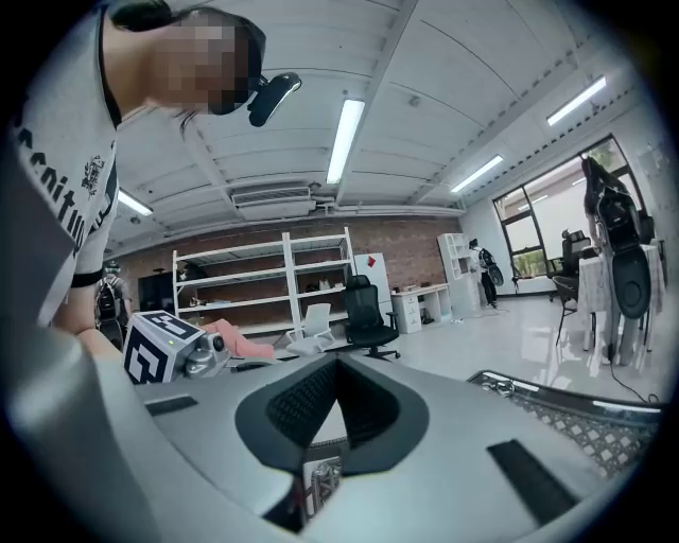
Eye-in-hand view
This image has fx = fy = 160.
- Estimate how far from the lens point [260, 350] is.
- About 1.11 m
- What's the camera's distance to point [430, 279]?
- About 3.02 m
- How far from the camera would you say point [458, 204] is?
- About 3.20 m
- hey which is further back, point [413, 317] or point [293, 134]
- Point [413, 317]
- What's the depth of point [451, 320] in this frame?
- About 2.34 m
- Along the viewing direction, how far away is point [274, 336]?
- About 2.26 m
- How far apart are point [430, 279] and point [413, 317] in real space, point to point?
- About 1.10 m
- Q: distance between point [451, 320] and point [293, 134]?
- About 3.43 m
